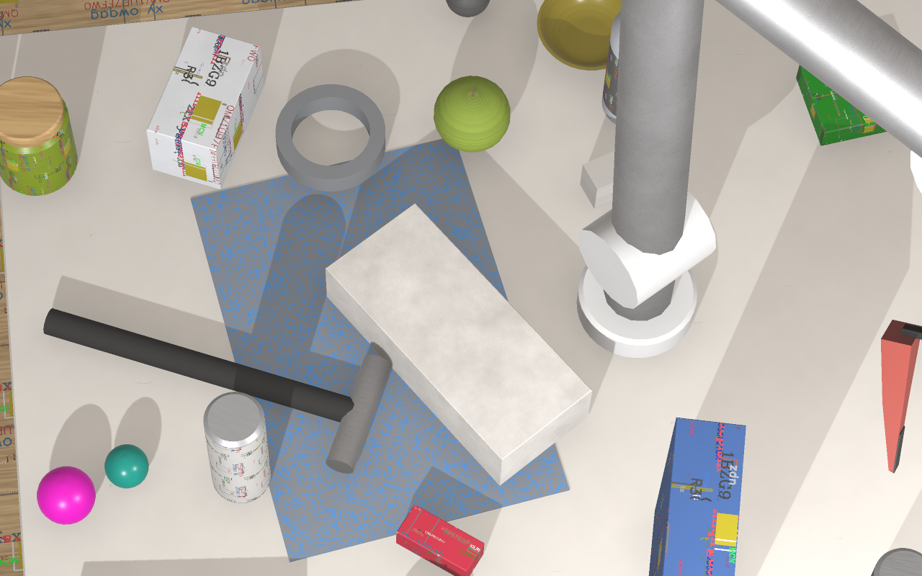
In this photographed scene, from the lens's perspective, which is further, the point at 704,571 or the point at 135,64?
the point at 135,64

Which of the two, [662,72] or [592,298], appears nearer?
[662,72]

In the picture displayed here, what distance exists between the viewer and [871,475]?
2448mm

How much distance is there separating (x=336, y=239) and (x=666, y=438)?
36.8 cm

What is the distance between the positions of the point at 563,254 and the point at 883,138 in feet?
1.117

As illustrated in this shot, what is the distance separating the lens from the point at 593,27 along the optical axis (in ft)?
8.711

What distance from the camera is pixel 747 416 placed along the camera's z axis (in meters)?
2.472

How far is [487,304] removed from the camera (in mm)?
2449

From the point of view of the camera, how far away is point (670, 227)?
2332 mm

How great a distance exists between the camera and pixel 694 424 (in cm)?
223.8

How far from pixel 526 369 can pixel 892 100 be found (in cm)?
53.3

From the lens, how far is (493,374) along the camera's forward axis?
7.932 ft

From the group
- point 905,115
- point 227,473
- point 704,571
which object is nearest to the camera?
point 905,115

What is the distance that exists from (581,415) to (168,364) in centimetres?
38.2

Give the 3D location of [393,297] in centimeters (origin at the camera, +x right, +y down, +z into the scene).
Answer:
(-6.2, 0.9, 245.0)

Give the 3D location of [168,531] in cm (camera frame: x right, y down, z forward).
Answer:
(-26.3, 21.9, 240.8)

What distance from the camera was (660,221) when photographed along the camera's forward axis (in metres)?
2.314

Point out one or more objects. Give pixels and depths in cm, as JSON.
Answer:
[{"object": "bowl", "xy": [578, 31], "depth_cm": 265.2}, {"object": "box", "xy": [457, 343], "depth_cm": 243.1}]
